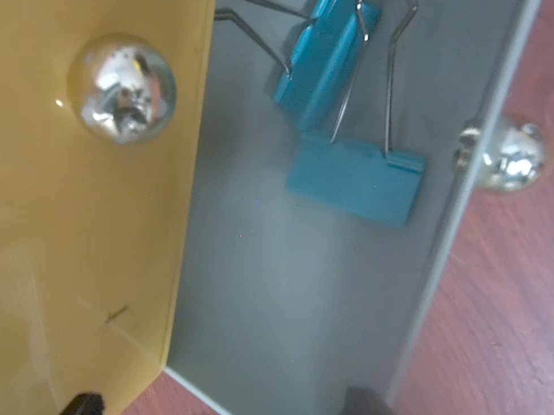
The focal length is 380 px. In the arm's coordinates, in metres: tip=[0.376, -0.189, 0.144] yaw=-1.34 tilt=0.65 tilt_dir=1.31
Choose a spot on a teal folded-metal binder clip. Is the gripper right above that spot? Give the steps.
Teal folded-metal binder clip: at (316, 73)
Where the gripper would land: (365, 245)
Offset right in the picture ≈ -0.025 m
Offset up in the picture ≈ 0.084 m
Picture right, in the arm's axes = (cos(yaw), sin(yaw)) = (cos(-1.34), sin(-1.34)) = (0.229, -0.973)
Picture up, in the arm's axes = (-sin(yaw), cos(yaw)) = (0.973, 0.229)
Move = offset right × picture right + offset up × picture up = -0.025 × (0.229, -0.973) + 0.084 × (0.973, 0.229) = (0.076, 0.044) m
Goal = tip + move = (0.376, -0.189) + (0.076, 0.044) = (0.452, -0.145) m
Distance to move = √(0.076² + 0.044²) = 0.088 m
Lined up (within 0.02 m)? 0.088 ≥ 0.02, so no
